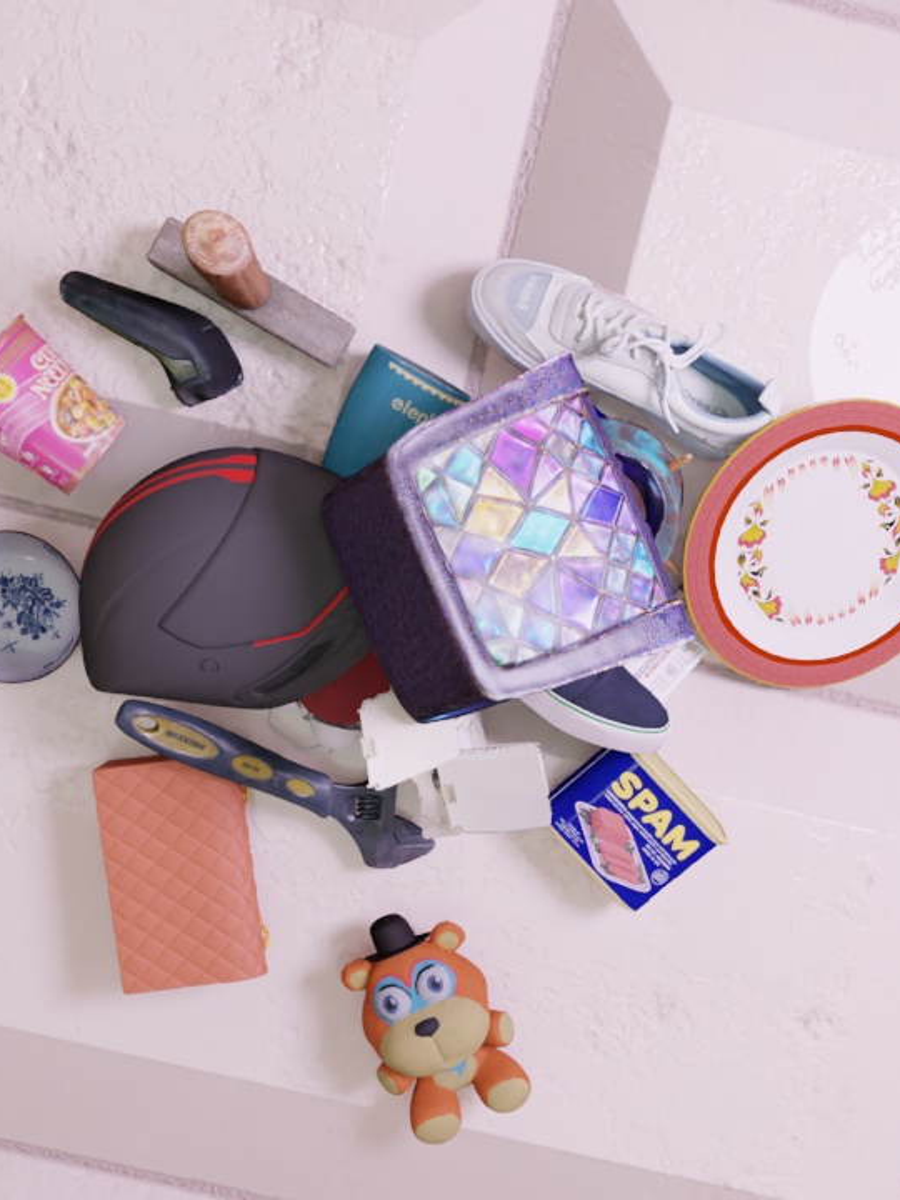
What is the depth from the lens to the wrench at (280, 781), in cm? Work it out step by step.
Edges: (133, 700), (424, 856)
Real size across the line of sight ≈ 24.6 cm
Size in the image = √((424 − 133)² + (856 − 700)²) = 330 px
Focal length ≈ 1530 px
Distance from the camera = focal length × real size / size in the image = 1530 × 24.6 / 330 = 114.1 cm
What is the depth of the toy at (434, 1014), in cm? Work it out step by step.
Edges: (372, 924), (460, 1125)
Real size across the line of sight ≈ 16.8 cm
Size in the image = √((460 − 372)² + (1125 − 924)²) = 219 px
Distance from the camera = focal length × real size / size in the image = 1530 × 16.8 / 219 = 117.4 cm
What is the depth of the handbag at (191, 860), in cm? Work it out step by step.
Edges: (162, 757), (194, 986)
Real size across the line of sight ≈ 17.6 cm
Size in the image = √((194 − 162)² + (986 − 757)²) = 231 px
Distance from the camera = focal length × real size / size in the image = 1530 × 17.6 / 231 = 116.6 cm
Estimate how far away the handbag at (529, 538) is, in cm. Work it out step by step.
Edges: (357, 609), (645, 484)
Real size across the line of sight ≈ 20.6 cm
Size in the image = √((645 − 357)² + (609 − 484)²) = 314 px
Distance from the camera = focal length × real size / size in the image = 1530 × 20.6 / 314 = 100.4 cm
